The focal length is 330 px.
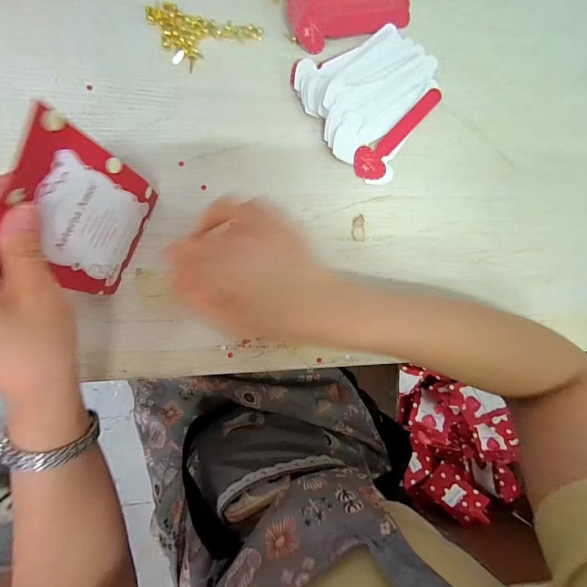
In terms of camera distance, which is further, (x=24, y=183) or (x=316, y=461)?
(x=316, y=461)

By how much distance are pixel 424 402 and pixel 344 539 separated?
64.7 centimetres

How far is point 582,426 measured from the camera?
0.737 ft

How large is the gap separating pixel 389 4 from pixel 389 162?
167mm

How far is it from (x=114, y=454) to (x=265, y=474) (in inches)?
32.68

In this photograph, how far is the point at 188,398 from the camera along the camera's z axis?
44.9cm

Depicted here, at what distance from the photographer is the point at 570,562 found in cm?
17.8

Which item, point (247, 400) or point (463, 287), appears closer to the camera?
point (463, 287)

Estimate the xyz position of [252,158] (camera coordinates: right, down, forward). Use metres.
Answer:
(-0.039, -0.128, 0.308)

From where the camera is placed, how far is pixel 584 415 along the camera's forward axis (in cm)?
22.6

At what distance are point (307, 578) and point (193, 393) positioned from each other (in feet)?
0.943

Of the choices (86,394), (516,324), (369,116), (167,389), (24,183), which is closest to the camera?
(24,183)

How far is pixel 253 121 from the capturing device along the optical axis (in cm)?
31.1

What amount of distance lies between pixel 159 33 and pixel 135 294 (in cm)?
24.3

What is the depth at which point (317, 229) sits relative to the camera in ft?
1.017

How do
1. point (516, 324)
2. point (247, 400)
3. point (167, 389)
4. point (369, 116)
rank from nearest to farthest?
point (516, 324) < point (369, 116) < point (247, 400) < point (167, 389)

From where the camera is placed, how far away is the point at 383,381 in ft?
2.114

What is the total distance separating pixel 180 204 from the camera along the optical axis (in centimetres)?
29.4

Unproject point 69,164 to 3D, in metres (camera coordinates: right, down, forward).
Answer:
(-0.137, -0.079, 0.198)

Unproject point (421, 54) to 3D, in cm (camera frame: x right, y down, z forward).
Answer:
(13.3, -24.8, 33.7)

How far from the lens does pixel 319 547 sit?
23.2cm

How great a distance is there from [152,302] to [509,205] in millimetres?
369

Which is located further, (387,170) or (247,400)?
(247,400)
